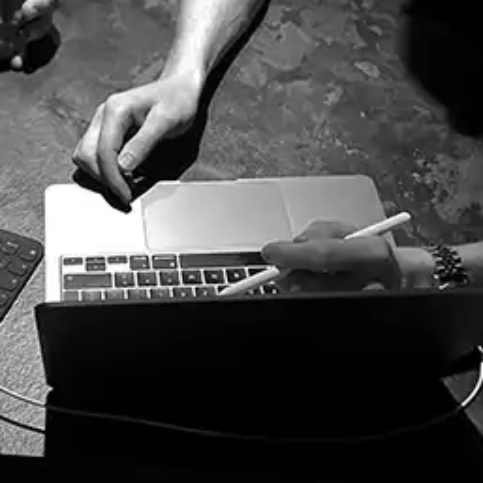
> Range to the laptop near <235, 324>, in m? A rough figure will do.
0.98 m
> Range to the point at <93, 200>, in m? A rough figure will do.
1.17 m
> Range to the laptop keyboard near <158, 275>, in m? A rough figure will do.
1.12 m
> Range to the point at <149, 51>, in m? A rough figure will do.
1.27 m
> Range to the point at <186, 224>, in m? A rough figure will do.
1.15 m
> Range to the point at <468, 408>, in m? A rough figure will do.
1.06 m
